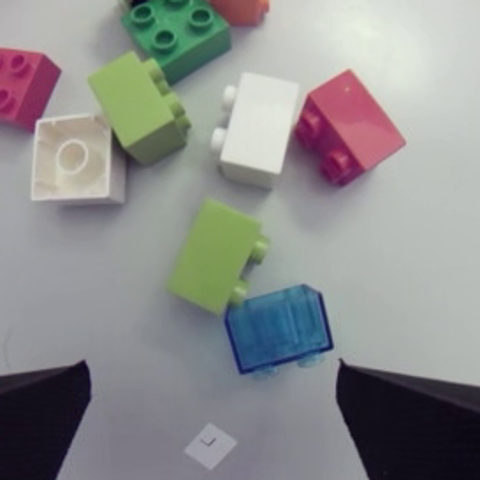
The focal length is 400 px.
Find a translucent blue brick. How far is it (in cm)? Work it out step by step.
Position in the image: (276, 326)
Endpoints: (233, 343), (325, 320)
Size in pixels = √((325 - 233)² + (343 - 320)²) = 95 px
True size ≈ 3.0 cm
Depth = focal length · true size / size in pixels = 400 · 3.0 / 95 = 12.6 cm
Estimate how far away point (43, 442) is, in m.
0.08
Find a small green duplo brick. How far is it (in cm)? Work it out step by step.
Position in the image: (225, 241)
Endpoints: (197, 304), (241, 215)
Size in pixels = √((241 - 197)² + (304 - 215)²) = 99 px
True size ≈ 3.1 cm
Depth = focal length · true size / size in pixels = 400 · 3.1 / 99 = 12.5 cm
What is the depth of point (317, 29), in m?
0.14
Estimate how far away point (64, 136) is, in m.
0.14
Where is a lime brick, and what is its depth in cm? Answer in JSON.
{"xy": [141, 106], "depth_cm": 12.0}
